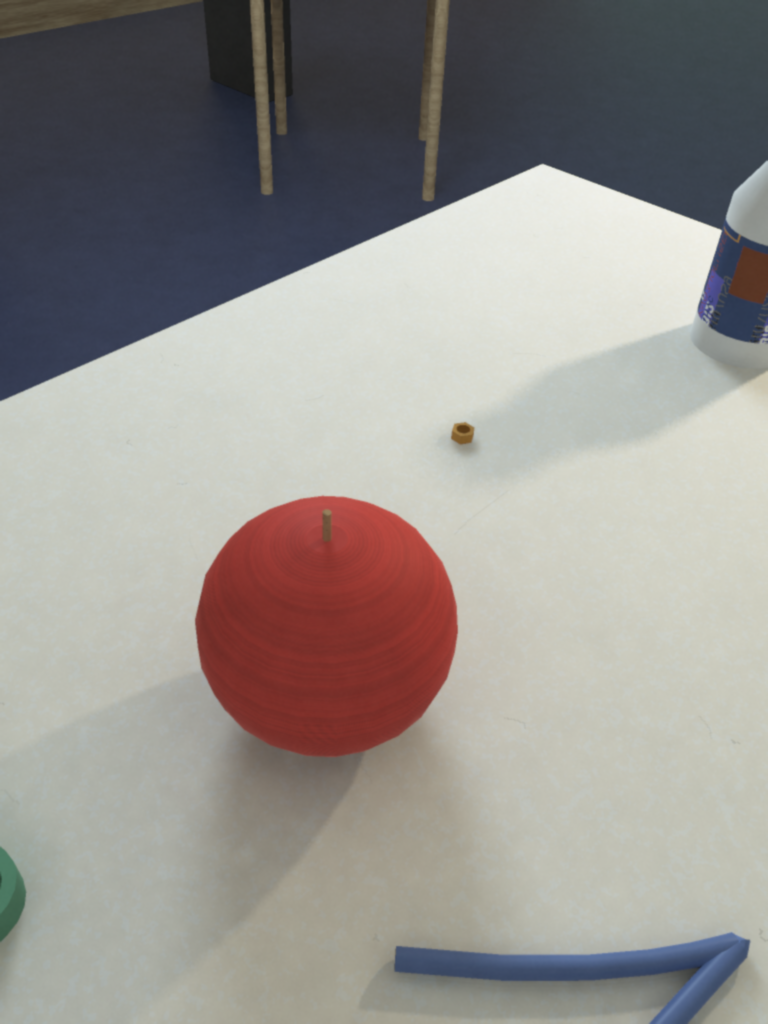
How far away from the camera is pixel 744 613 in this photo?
0.34 meters

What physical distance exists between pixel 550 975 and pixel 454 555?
0.16 m

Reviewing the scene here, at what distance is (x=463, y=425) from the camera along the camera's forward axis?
0.41 m

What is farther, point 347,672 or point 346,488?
point 346,488

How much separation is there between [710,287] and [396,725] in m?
0.31

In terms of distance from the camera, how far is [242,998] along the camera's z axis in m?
0.23

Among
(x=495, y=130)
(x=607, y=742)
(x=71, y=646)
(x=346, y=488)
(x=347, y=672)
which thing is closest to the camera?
(x=347, y=672)

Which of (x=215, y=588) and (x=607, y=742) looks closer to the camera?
(x=215, y=588)

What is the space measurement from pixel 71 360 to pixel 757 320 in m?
1.33

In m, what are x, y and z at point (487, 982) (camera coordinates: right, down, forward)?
(0.028, 0.126, 0.235)

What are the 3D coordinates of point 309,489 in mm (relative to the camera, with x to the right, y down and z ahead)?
(-32, -10, 377)

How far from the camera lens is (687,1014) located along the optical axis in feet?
0.74

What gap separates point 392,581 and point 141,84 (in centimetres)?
276.5

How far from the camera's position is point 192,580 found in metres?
0.34

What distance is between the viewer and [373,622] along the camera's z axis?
0.784ft

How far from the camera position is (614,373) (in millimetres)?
451

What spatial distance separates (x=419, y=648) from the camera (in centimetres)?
24.6

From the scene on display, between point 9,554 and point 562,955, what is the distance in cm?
24.3

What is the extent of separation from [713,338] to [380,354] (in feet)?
0.57

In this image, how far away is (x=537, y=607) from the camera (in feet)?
1.09

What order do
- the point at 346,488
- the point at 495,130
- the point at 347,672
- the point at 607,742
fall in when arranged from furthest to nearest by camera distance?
the point at 495,130 > the point at 346,488 > the point at 607,742 > the point at 347,672

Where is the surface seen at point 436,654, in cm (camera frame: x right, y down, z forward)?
(1.5, 4.1, 25.3)
